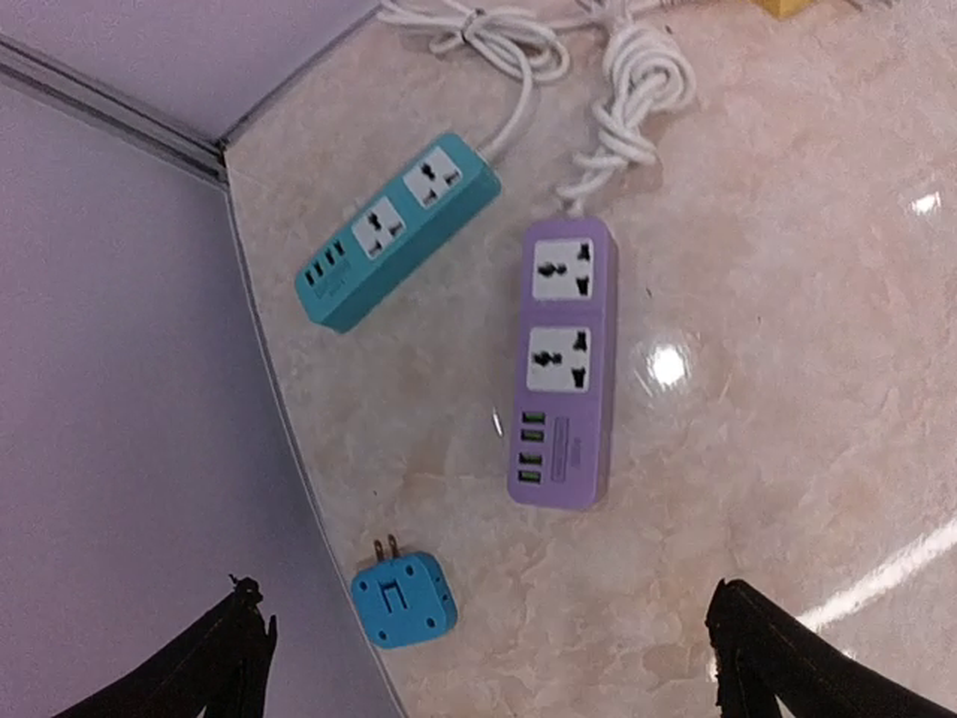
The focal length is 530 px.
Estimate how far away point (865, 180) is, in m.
0.244
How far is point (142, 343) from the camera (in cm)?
34.8
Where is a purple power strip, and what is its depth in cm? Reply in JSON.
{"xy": [570, 255], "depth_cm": 28.3}
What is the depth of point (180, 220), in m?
0.455
